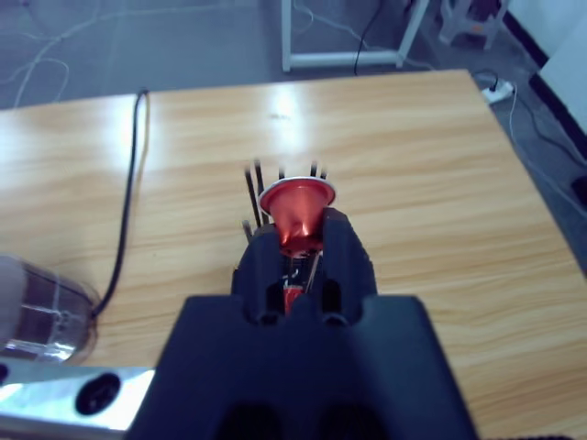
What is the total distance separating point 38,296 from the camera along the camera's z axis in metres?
0.23

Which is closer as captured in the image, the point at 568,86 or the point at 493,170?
the point at 493,170

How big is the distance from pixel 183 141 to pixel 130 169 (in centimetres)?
8.6

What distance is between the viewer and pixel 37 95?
1.43m

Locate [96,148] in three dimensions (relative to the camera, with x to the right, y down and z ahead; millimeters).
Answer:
(-307, -127, 405)

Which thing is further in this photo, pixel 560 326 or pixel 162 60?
pixel 162 60

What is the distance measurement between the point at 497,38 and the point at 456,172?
81.55 inches

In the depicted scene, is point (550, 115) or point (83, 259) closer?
point (83, 259)

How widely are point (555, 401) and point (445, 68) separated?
1.83 metres

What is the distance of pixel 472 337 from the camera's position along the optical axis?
32.3 cm

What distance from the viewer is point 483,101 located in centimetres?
49.4

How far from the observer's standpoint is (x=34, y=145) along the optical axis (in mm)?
403

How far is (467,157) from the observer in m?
0.44

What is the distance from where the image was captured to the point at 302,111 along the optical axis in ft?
1.50

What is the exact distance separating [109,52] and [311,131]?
6.180 feet

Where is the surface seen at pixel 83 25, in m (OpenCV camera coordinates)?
(-1.415, -1.356, 1.701)

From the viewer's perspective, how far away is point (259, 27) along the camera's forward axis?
177.1 centimetres

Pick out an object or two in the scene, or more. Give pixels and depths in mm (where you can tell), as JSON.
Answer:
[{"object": "black cable", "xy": [129, 192]}, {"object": "red capsule", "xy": [295, 206], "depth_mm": 117}]
